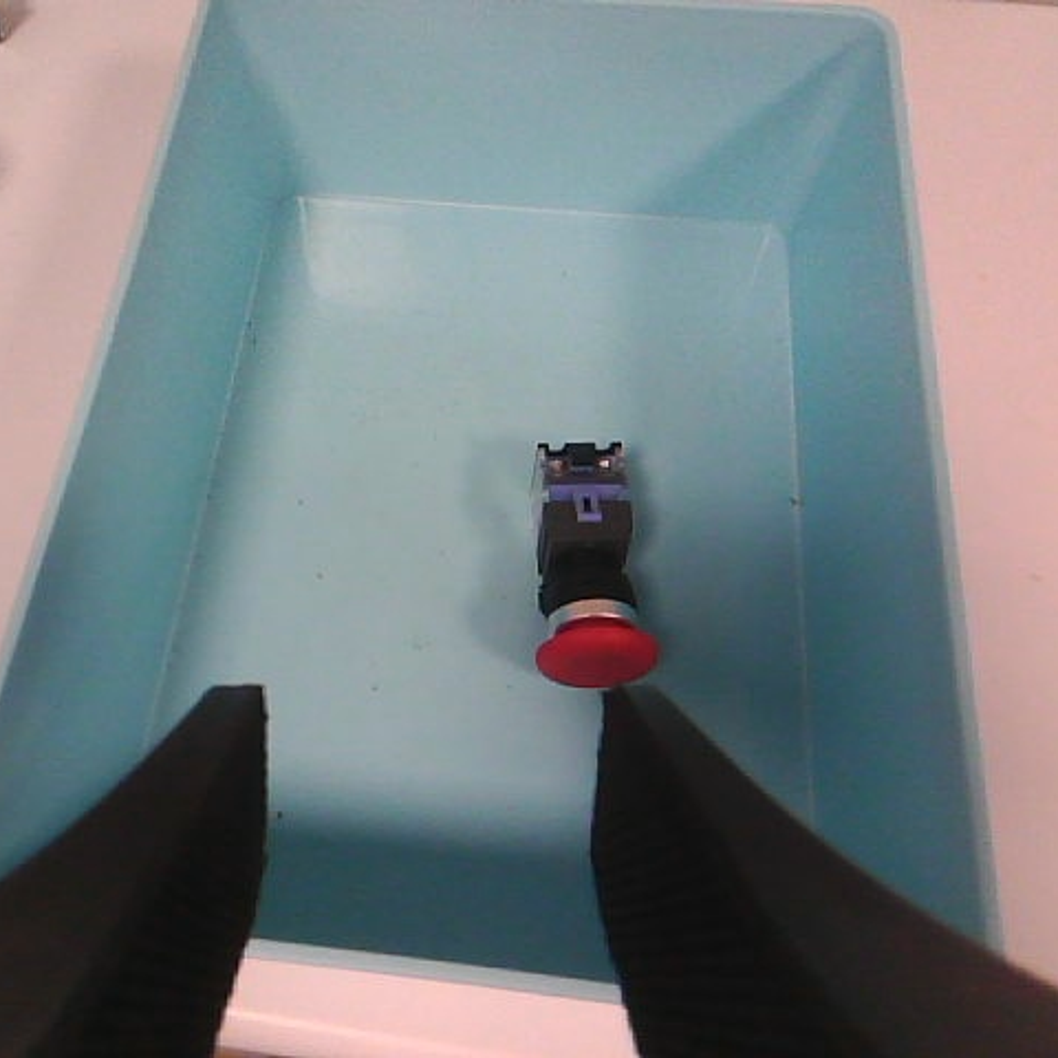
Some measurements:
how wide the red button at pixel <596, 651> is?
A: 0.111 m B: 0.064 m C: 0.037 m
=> C
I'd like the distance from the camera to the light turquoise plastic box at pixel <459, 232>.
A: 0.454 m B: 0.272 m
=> A
